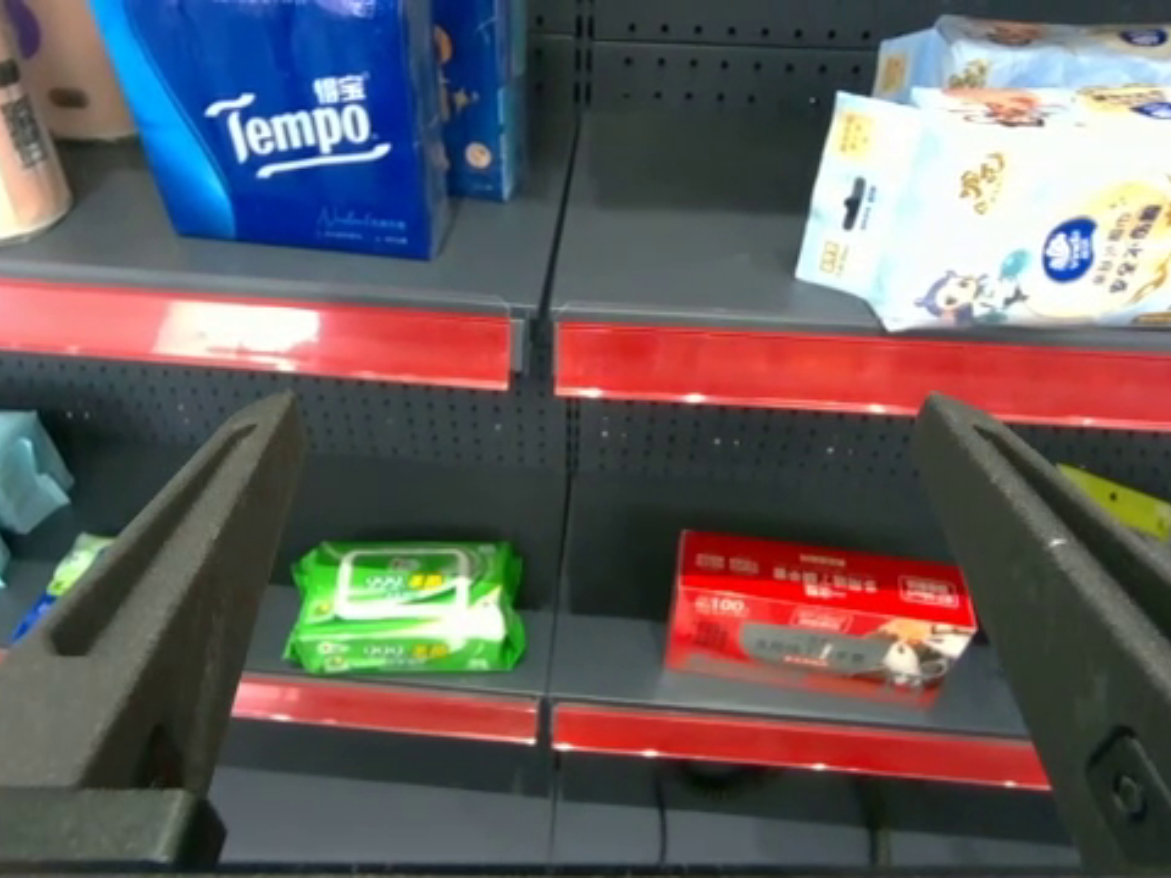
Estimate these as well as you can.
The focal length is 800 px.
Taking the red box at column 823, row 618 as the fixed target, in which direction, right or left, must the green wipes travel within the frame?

right

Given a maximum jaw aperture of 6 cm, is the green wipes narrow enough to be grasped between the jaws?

nope

